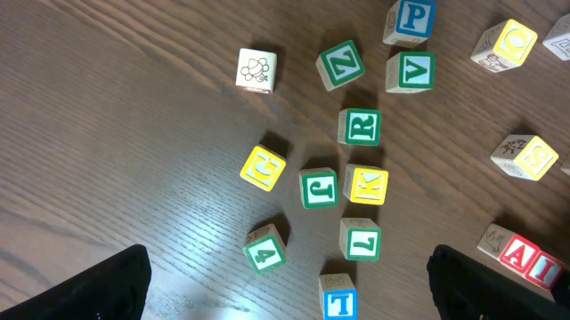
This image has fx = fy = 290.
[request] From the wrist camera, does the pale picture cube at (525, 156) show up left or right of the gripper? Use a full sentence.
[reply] Horizontally, the pale picture cube at (525, 156) is offset from the gripper to the right.
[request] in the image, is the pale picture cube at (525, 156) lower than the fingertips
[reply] Nope.
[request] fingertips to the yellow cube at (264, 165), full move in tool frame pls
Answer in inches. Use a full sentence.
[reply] Using the gripper's own axes, the move from the fingertips to the yellow cube at (264, 165) is 0.8 in to the left, 1.6 in down and 5.8 in forward.
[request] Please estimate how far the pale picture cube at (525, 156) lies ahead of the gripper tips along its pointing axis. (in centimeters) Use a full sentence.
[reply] The pale picture cube at (525, 156) lies ahead of the gripper tips, along the gripper axis, by 15.6 cm.
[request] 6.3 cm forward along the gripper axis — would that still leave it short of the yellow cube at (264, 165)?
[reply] Yep
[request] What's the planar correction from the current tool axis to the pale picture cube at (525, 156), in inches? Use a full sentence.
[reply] The alignment correction needed for the pale picture cube at (525, 156) in the gripper frame is 8.2 in to the right and 1.4 in down.
